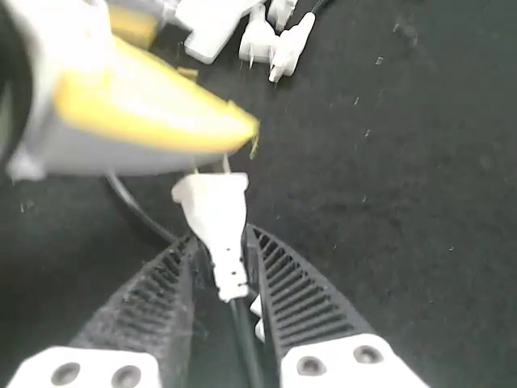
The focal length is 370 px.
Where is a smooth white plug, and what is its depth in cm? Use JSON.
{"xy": [289, 46], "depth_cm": 22.7}
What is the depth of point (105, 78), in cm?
8.3
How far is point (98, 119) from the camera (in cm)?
8.2
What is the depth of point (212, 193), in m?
0.125
